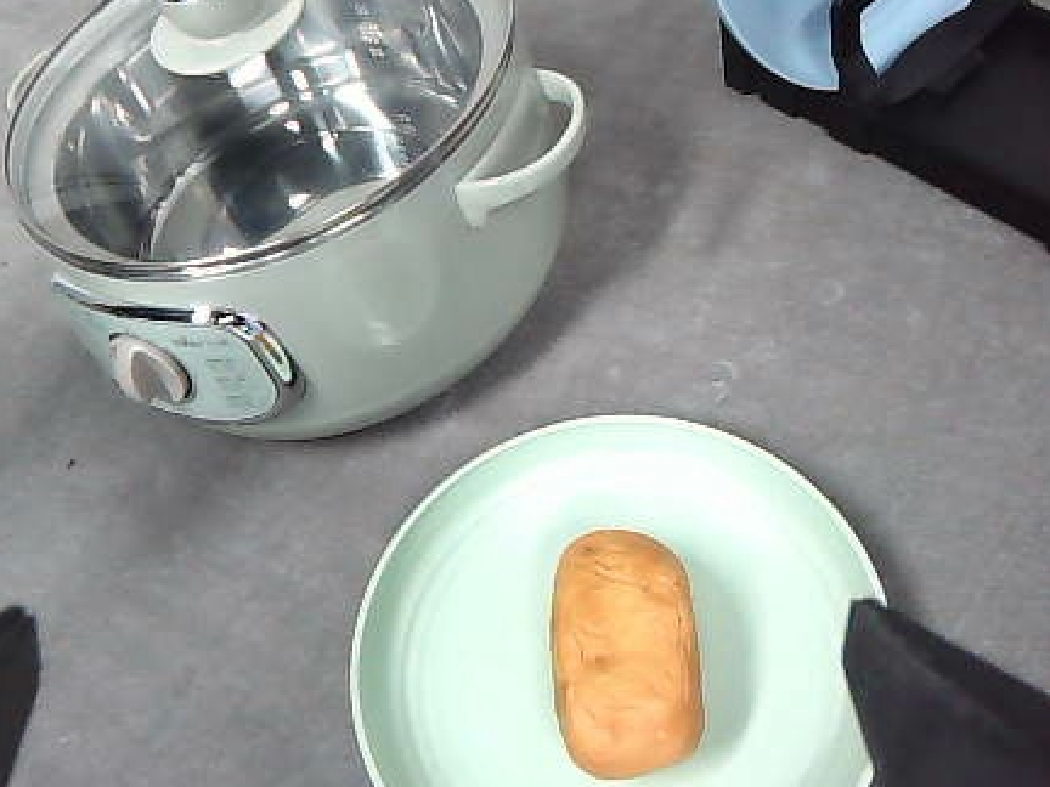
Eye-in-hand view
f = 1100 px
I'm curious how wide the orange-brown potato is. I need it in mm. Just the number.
50
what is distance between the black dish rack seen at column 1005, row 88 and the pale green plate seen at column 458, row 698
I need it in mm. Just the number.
393
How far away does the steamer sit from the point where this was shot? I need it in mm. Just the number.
596
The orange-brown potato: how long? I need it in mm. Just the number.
87
